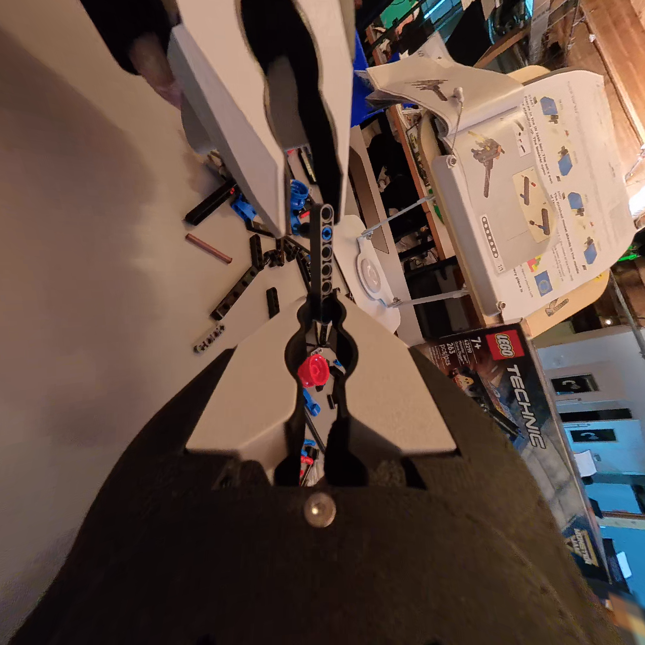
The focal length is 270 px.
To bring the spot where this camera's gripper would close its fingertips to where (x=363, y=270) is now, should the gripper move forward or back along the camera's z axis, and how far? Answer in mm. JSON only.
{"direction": "forward", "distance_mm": 297}

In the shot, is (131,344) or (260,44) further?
(131,344)

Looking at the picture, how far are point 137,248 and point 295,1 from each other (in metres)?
0.16

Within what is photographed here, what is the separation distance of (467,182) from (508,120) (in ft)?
0.33

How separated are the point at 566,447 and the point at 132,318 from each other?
1.366 ft

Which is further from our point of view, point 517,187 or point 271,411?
point 517,187

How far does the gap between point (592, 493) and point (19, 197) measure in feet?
24.56

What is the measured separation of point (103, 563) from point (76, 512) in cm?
12.4

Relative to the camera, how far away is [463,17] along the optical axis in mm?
1507

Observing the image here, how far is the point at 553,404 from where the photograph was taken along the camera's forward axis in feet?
0.96

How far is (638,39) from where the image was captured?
3846mm

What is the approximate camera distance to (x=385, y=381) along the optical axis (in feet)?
0.27

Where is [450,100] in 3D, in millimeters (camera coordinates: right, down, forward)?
(156, -270, 329)

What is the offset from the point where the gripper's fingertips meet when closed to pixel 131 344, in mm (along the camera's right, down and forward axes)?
(-117, 28, 12)

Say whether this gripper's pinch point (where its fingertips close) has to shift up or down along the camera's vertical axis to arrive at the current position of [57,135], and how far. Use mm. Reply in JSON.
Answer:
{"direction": "up", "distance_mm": 98}

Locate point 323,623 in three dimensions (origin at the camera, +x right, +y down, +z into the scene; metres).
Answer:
(0.000, 0.042, 0.038)

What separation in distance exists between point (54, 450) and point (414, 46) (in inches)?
113.89

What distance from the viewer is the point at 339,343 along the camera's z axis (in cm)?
10.8

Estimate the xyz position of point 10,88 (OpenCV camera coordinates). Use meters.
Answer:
(-0.175, -0.131, 0.152)

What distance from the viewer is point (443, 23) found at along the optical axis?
4845 mm

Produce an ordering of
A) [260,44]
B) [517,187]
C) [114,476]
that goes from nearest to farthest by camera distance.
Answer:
1. [114,476]
2. [260,44]
3. [517,187]

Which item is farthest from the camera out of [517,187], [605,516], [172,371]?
[605,516]

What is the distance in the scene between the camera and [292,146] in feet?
0.45

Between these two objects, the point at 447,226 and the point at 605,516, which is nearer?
the point at 447,226

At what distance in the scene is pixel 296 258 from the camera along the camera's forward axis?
1.066 feet

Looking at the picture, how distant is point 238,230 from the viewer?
0.26 metres

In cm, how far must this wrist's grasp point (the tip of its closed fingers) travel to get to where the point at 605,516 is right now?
718.4
